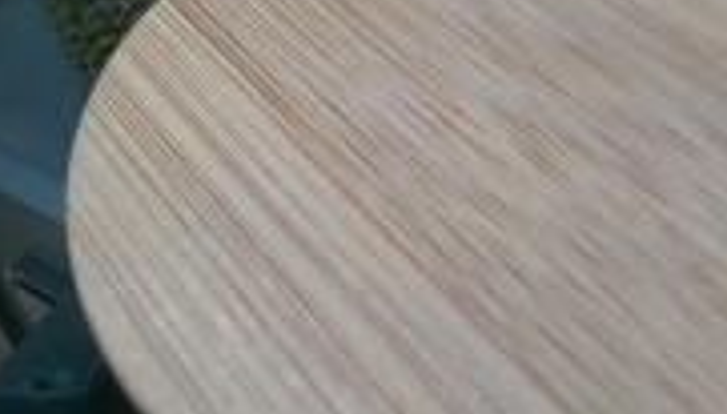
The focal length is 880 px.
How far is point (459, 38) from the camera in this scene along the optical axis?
7.5 centimetres

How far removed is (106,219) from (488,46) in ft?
0.112

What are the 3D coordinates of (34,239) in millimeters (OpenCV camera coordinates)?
(-76, 8, 208)

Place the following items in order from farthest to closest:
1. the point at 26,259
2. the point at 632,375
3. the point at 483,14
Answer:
the point at 26,259
the point at 483,14
the point at 632,375

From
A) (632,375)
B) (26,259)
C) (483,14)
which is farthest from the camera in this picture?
(26,259)

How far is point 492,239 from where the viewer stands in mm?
62

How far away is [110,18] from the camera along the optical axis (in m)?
0.215

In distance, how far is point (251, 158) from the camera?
68 millimetres

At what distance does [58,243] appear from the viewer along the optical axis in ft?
0.659

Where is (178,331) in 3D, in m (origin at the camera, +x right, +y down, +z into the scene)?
(-0.012, 0.008, 0.059)

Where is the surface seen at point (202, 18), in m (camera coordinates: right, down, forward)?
(-0.014, -0.017, 0.079)

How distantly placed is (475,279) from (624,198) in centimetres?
1.3

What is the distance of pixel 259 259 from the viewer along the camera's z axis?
0.203 ft

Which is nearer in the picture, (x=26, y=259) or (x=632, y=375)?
(x=632, y=375)

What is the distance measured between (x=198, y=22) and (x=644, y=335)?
4.7 centimetres

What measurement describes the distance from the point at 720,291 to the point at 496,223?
0.053ft

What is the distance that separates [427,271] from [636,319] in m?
0.014

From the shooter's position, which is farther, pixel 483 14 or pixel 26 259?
pixel 26 259

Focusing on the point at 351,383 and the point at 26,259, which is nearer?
the point at 351,383

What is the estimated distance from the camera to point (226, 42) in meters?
0.077

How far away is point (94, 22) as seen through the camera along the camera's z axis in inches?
8.54

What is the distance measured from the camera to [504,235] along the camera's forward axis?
0.203 feet
